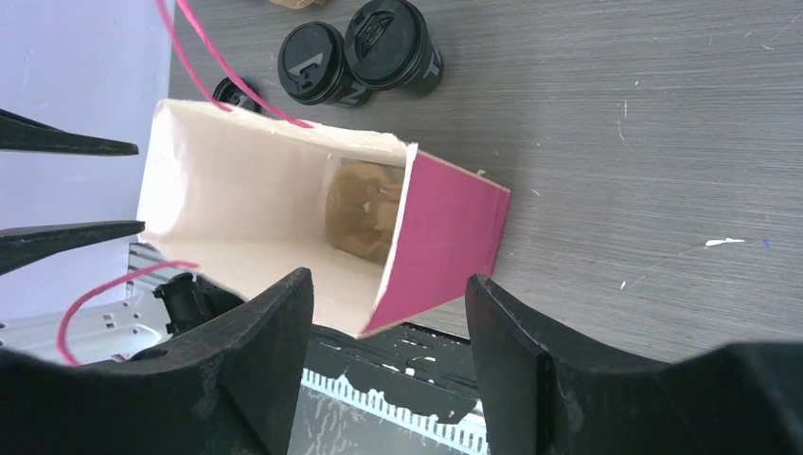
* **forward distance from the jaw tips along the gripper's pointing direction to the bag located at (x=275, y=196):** 0.22 metres
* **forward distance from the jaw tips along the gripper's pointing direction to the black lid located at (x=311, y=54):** 0.35 metres
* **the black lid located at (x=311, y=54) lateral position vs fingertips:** 0.09 metres left
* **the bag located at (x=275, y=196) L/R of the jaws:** Left
